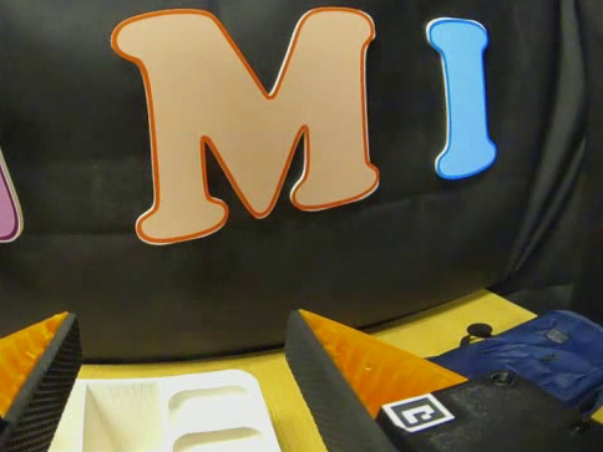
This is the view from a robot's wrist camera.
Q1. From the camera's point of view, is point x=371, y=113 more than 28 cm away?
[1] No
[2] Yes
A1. [2] Yes

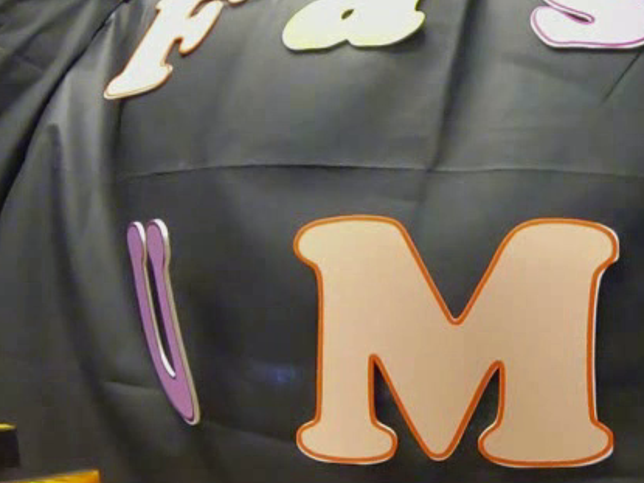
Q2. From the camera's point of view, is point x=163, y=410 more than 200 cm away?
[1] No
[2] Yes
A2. [1] No

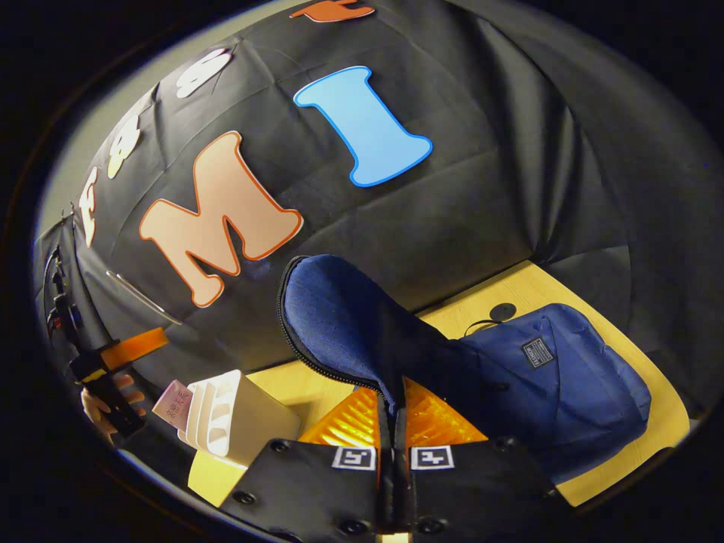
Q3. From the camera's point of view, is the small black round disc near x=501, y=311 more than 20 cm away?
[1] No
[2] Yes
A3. [2] Yes

